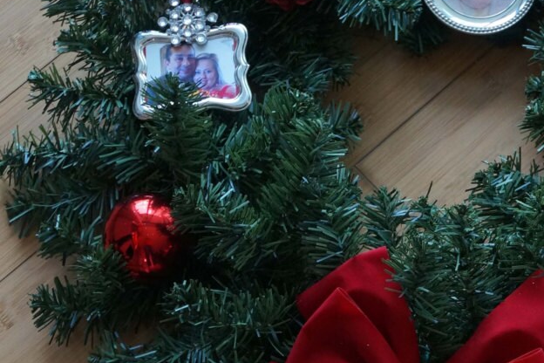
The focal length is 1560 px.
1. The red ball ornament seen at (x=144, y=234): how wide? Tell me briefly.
Approximately 57 mm.
